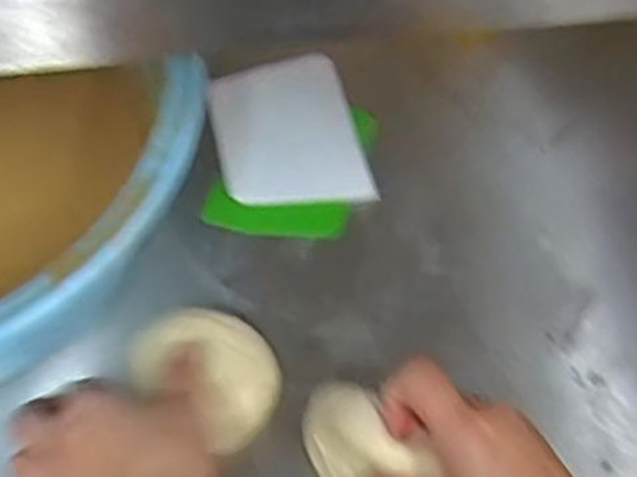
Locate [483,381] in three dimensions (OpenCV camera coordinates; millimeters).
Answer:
(101, 88, 555)

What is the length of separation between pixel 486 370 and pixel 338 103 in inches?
8.76

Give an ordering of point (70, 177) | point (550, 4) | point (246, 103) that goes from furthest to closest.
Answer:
1. point (550, 4)
2. point (246, 103)
3. point (70, 177)

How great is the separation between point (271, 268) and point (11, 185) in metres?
0.175

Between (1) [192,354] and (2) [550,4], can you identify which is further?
(2) [550,4]

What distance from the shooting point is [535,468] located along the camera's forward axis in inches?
16.38

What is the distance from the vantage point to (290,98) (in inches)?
25.73

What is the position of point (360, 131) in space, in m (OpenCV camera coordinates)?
(0.030, -0.077, 0.651)

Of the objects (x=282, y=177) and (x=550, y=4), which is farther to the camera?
(x=550, y=4)

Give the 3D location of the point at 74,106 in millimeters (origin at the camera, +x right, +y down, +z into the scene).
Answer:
(-161, -87, 588)

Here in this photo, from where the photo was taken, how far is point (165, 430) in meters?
0.432

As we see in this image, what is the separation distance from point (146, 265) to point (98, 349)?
0.062 metres

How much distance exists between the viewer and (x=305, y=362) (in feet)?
1.805

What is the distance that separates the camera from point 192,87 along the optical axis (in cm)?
48.2

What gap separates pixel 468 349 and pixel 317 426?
129mm

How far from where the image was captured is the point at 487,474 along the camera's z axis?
41.7cm

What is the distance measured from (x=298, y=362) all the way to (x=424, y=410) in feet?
0.429

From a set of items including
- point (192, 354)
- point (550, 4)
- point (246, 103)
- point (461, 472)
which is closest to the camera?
point (461, 472)

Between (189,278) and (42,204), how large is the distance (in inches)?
4.10

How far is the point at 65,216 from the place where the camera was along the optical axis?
55.9cm

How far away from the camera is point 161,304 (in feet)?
1.867

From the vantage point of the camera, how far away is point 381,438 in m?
0.453

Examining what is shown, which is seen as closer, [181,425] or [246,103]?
[181,425]
